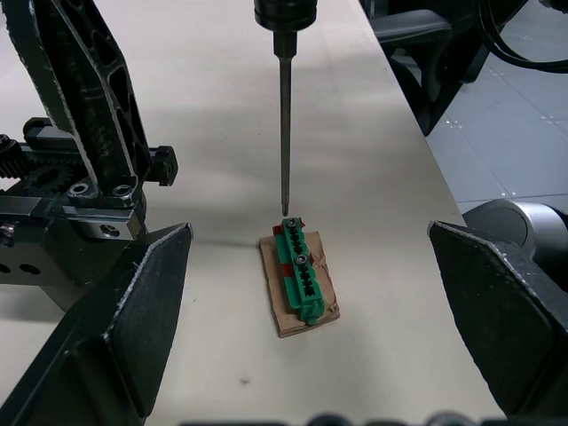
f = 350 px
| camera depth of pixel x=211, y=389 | 135 millimetres |
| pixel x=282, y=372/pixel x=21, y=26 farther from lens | pixel x=282, y=372 |
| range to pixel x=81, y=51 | 84 millimetres |
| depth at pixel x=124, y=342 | 61 millimetres |
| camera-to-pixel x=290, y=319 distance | 147 millimetres |
